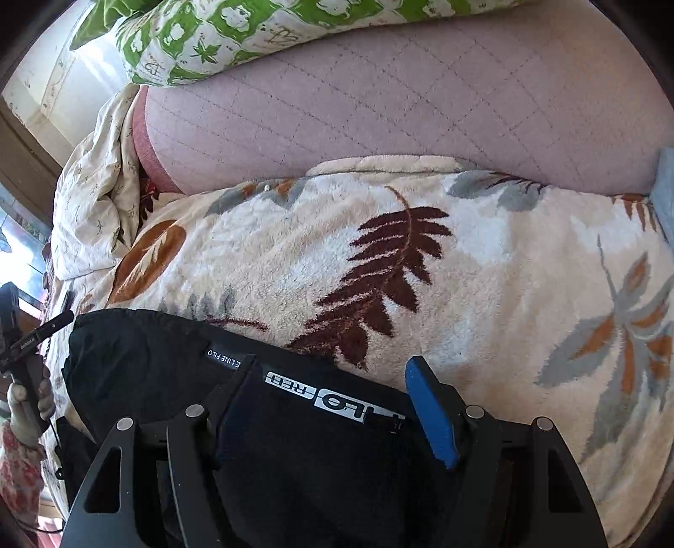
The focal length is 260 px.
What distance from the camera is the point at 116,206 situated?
10.61 inches

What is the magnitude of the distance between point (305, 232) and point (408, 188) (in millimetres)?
87

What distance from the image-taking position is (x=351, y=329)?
0.483 feet

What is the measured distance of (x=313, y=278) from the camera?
17.2 cm

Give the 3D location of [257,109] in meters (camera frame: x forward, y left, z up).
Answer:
(0.183, 0.067, 0.162)

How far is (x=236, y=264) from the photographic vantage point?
0.668 feet

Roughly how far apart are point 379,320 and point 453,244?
69 mm

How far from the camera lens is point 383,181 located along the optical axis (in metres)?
0.192

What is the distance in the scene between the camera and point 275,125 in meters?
0.196

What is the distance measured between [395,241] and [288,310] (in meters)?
0.083

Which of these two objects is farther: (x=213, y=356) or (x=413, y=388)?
(x=213, y=356)

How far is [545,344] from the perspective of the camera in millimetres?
107

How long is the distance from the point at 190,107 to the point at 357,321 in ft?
0.866

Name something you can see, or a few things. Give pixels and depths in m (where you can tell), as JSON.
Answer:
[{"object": "pink quilted cushion", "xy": [400, 110], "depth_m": 0.159}, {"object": "pants", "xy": [295, 455]}]

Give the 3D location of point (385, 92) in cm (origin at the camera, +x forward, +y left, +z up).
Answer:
(15.0, -4.0, 14.8)

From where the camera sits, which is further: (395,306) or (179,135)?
(179,135)

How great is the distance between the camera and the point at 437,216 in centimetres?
16.5

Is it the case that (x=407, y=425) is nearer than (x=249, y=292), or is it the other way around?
(x=407, y=425)
